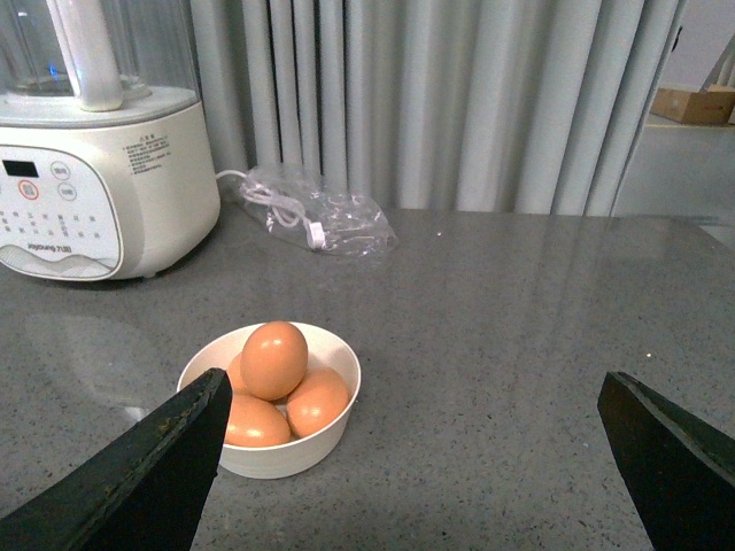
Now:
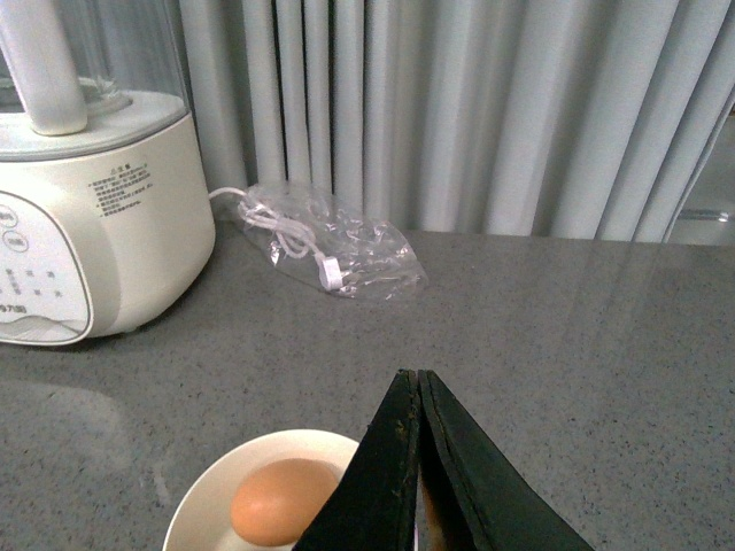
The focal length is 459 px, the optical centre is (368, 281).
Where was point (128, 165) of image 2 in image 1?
[152, 135]
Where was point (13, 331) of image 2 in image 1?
[59, 268]
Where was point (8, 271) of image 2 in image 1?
[59, 216]
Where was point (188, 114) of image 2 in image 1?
[199, 102]
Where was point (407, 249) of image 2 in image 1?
[380, 215]
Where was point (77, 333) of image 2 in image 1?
[110, 269]
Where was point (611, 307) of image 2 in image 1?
[553, 261]
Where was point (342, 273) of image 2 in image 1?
[325, 233]
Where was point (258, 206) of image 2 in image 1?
[257, 185]
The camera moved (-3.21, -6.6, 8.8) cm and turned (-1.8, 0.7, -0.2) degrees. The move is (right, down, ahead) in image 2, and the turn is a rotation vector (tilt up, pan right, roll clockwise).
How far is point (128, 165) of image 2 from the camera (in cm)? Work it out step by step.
In image 1: (152, 135)
Lens distortion: small
Without the rotation = (152, 135) rotated by (1.8, -0.7, 0.2) degrees = (143, 117)
Shift in y = 117 − 165 = -48 px
Pixels from centre = 117 − 281 = -164 px
Depth = (focal length × move down − pixels from centre × move ahead) / shift = (459 × (-6.6) − (-164) × 8.8) / (-48) = (-3029.4 − (-1443.2)) / (-48) = -1586.2 / (-48) = 33.0 cm
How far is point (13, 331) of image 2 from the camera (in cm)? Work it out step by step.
In image 1: (59, 268)
Lens distortion: small
Without the rotation = (59, 268) rotated by (1.8, -0.7, 0.2) degrees = (50, 252)
Shift in y = 252 − 331 = -79 px
Pixels from centre = 252 − 281 = -29 px
Depth = (focal length × move down − pixels from centre × move ahead) / shift = (459 × (-6.6) − (-29) × 8.8) / (-79) = (-3029.4 − (-255.2)) / (-79) = -2774.2 / (-79) = 35.1 cm
